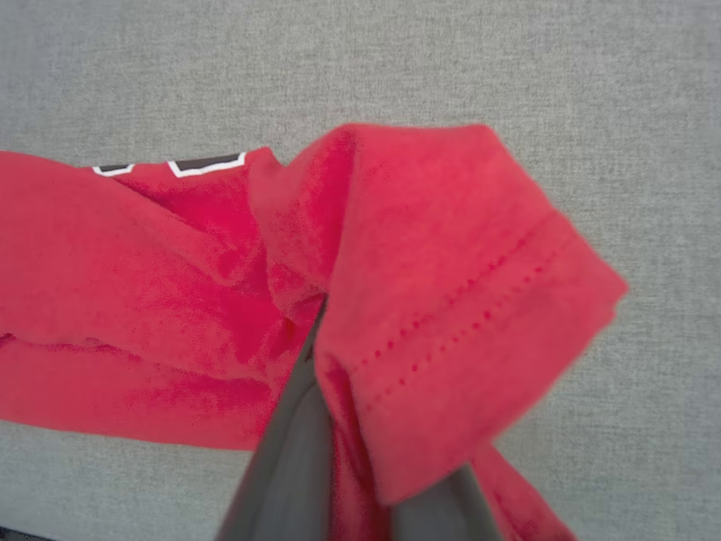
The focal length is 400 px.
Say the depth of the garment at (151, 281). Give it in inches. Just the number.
6.3
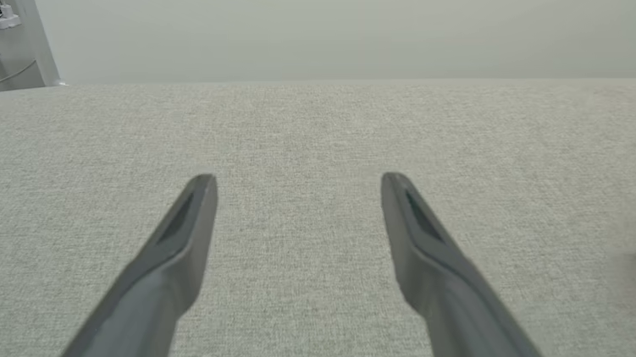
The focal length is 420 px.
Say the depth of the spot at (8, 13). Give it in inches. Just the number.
60.4
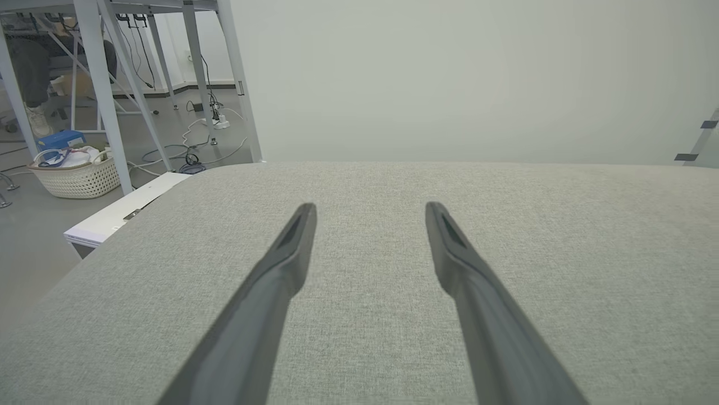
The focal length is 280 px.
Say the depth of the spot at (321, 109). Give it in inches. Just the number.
27.0
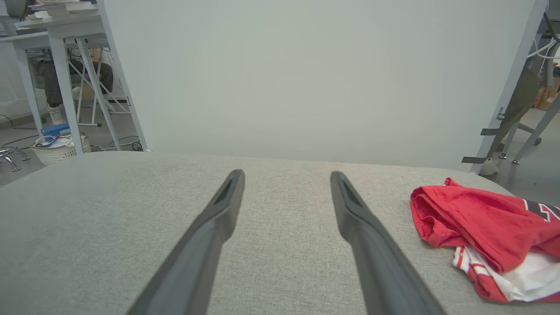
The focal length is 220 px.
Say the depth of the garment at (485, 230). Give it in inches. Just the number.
9.7
